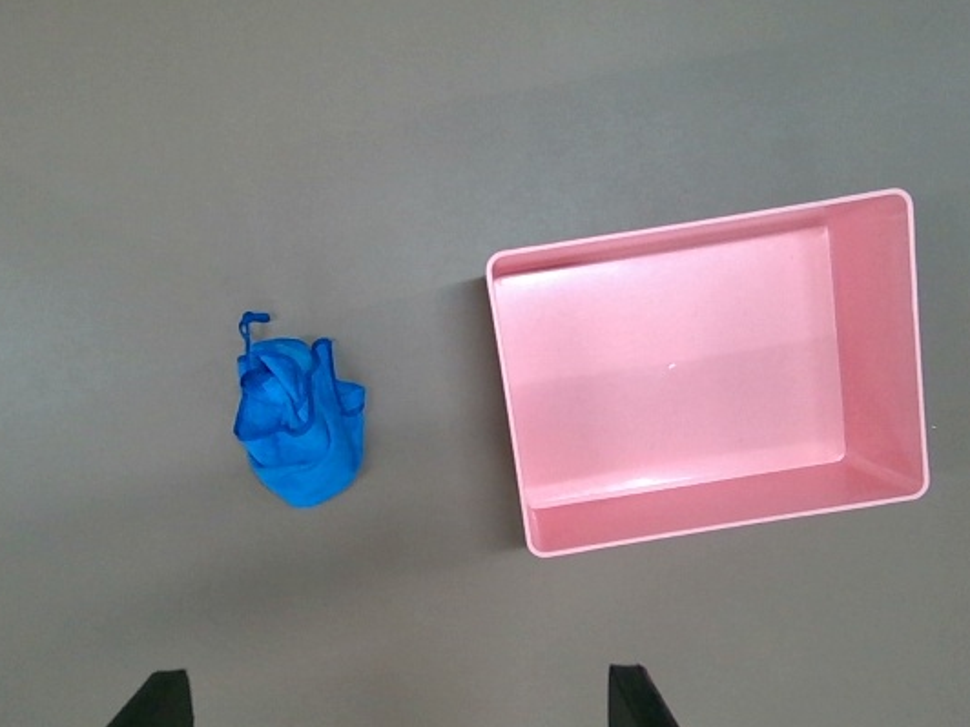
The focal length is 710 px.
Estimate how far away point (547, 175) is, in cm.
60.6
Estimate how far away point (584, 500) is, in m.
0.651
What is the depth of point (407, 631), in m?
0.675
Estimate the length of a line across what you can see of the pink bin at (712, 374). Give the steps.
Actual span: about 32.9 cm
Opposite edges: (509, 406), (918, 341)
Apparent span = sqrt((918 - 509)^2 + (406 - 341)^2) = 414 px
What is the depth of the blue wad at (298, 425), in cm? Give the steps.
Actual span: about 14.8 cm
Opposite edges: (294, 505), (304, 341)
Apparent span = sqrt((304 - 294)^2 + (505 - 341)^2) = 164 px
Distance from the camera = focal length * actual span / apparent span = 710 * 14.8 / 164 = 64.1 cm
